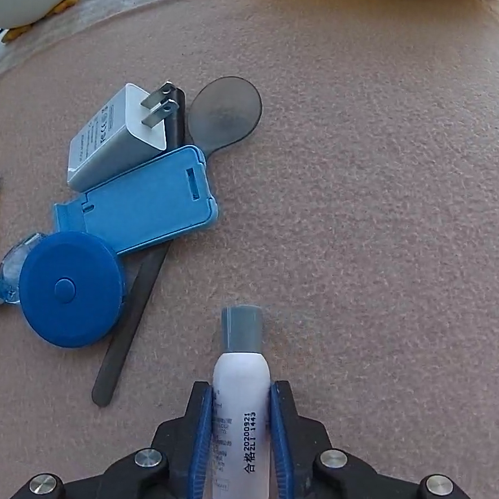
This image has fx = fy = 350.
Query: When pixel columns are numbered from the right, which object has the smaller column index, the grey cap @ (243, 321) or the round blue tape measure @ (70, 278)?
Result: the grey cap
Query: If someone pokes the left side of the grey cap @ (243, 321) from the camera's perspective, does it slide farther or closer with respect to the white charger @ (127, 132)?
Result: farther
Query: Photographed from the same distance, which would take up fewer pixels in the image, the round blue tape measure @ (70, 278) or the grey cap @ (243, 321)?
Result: the grey cap
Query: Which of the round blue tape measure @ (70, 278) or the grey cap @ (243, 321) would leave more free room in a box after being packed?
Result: the grey cap
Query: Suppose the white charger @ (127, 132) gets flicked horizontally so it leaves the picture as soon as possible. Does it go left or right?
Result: left
